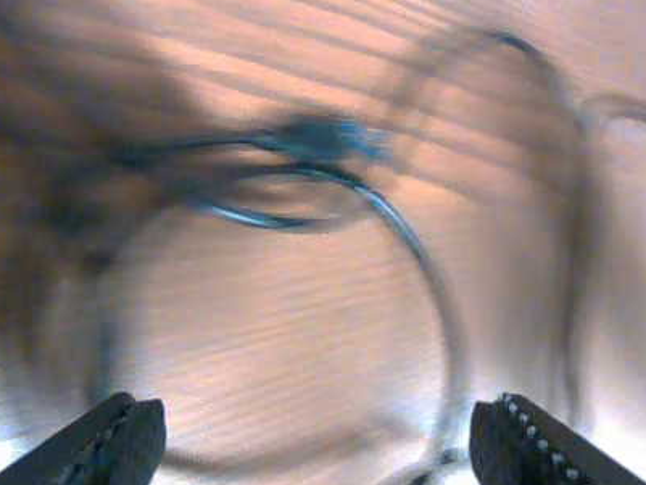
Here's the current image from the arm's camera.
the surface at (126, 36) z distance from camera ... 136mm
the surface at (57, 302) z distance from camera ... 123mm
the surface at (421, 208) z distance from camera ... 225mm
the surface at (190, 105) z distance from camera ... 149mm
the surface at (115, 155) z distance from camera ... 133mm
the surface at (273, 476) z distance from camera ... 166mm
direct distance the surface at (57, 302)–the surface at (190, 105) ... 64mm
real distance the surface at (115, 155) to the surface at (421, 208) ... 132mm
